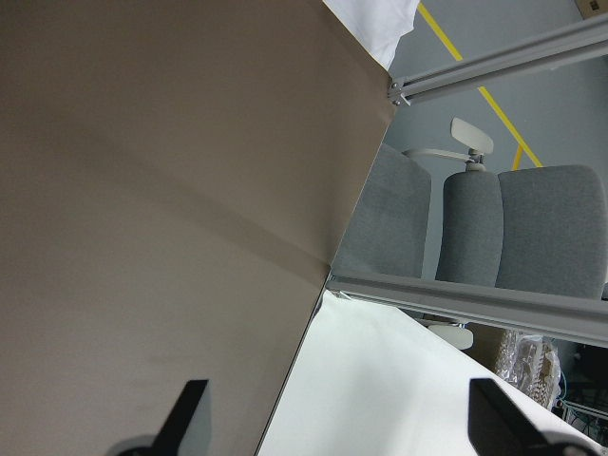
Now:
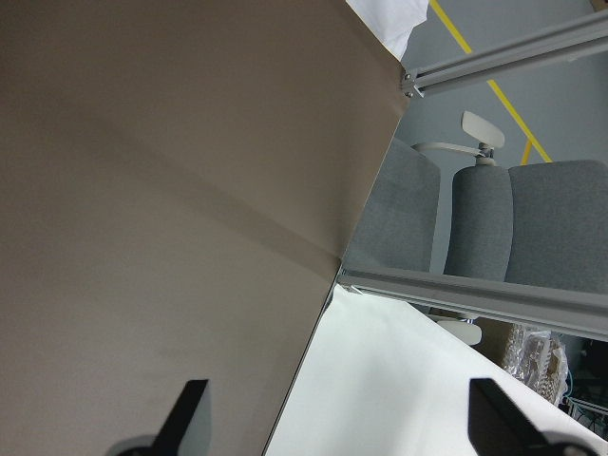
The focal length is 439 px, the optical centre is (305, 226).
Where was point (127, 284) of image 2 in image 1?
[116, 292]
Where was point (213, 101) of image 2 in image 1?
[201, 110]
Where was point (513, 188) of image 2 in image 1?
[503, 193]
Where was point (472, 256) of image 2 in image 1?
[463, 260]
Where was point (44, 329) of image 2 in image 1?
[33, 337]
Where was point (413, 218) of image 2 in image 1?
[405, 223]
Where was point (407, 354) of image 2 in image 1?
[397, 359]
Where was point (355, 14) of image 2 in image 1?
[342, 24]
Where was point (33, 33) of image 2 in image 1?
[23, 45]
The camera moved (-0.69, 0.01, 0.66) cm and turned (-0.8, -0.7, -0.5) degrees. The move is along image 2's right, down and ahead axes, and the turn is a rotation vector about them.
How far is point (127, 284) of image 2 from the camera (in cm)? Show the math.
In image 1: (116, 292)
Lens distortion: small
Corrected for the turn = (116, 292) rotated by (0.8, 0.7, 0.5) degrees = (122, 284)
Disparity in x = 122 − 127 = -5 px, too small to triangulate
Depth ≈ 39.2 cm
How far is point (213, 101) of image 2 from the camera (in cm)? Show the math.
In image 1: (201, 110)
Lens distortion: small
Corrected for the turn = (201, 110) rotated by (0.8, 0.7, 0.5) degrees = (207, 103)
Disparity in x = 207 − 213 = -6 px, too small to triangulate
Depth ≈ 44.5 cm
